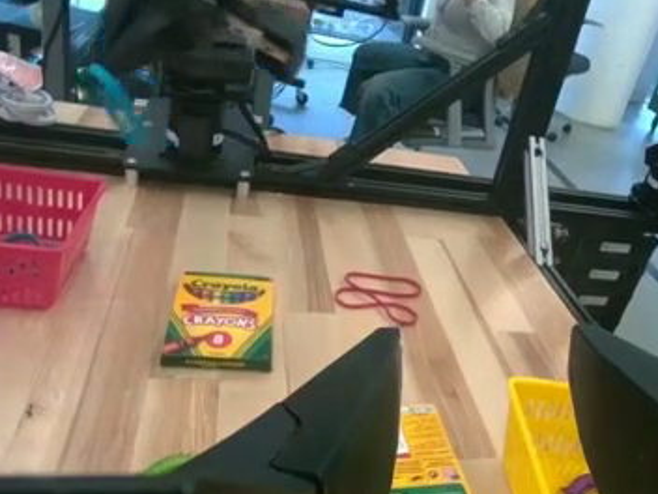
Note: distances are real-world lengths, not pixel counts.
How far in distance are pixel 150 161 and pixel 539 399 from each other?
0.453m

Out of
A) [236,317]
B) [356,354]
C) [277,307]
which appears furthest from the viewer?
[277,307]

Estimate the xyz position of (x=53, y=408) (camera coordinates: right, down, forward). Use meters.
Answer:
(-0.157, 0.094, 0.382)

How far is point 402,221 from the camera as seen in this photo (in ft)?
2.196

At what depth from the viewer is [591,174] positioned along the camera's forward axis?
3.265 metres

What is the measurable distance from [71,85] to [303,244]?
1.668m

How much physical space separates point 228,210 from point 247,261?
0.305 feet

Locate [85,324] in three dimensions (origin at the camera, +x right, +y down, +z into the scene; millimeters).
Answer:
(-164, 53, 450)

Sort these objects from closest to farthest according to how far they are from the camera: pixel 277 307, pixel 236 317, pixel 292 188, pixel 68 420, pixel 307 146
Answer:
pixel 68 420
pixel 236 317
pixel 277 307
pixel 292 188
pixel 307 146

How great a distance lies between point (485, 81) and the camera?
636mm

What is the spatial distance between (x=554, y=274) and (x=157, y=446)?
42.5 centimetres

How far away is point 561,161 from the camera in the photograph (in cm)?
338.1

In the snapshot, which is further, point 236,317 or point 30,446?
point 236,317

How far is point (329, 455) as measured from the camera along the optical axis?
63 mm

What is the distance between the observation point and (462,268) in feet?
1.969

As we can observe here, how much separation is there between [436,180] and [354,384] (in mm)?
679

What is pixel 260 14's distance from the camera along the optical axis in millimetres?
397

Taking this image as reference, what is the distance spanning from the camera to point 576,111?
3980 millimetres

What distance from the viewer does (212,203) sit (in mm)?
637

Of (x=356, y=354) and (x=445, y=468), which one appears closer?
(x=356, y=354)

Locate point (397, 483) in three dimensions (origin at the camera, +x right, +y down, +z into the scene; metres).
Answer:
(0.040, 0.136, 0.346)

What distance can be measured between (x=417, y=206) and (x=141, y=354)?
0.377m

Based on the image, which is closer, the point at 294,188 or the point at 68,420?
the point at 68,420
